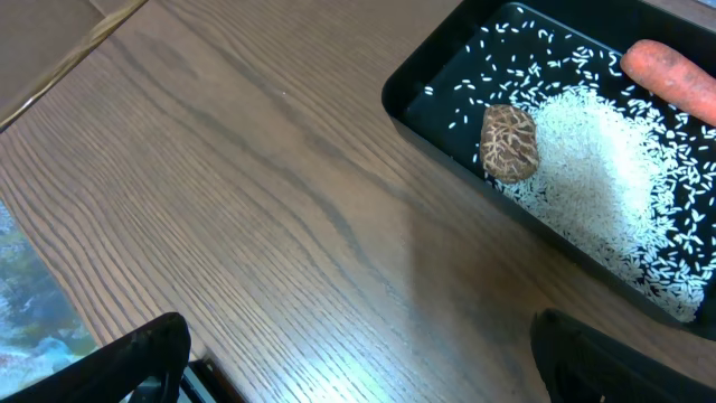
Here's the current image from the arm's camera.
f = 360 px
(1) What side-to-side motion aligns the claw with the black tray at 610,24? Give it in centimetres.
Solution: 19.8 centimetres to the right, more or less.
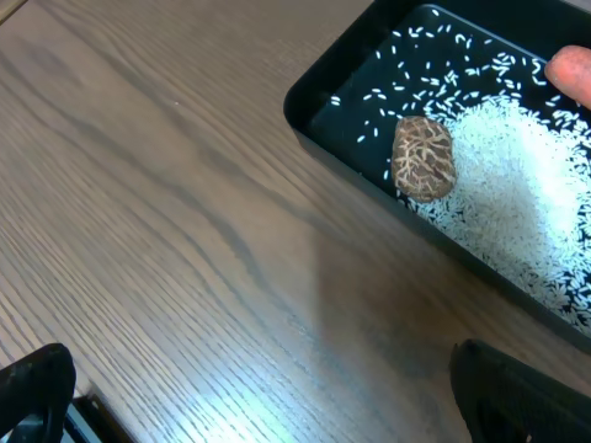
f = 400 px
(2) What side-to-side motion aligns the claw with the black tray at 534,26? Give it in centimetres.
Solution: 19.7 centimetres to the right, more or less.
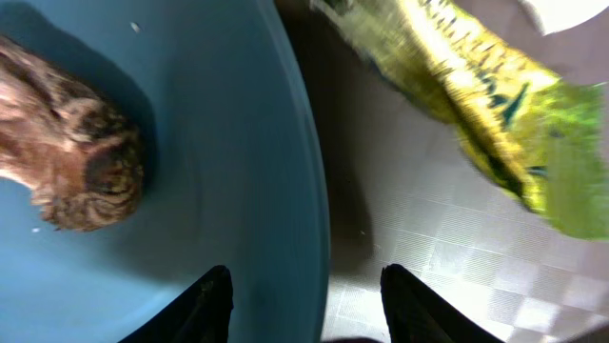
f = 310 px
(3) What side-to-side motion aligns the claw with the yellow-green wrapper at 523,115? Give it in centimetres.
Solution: 5.5 centimetres to the right, more or less.
